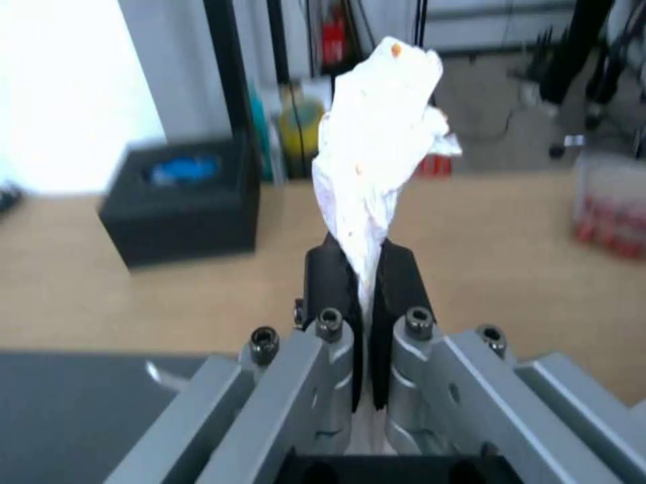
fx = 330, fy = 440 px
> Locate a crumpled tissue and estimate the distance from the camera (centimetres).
(377, 154), 11.4 cm
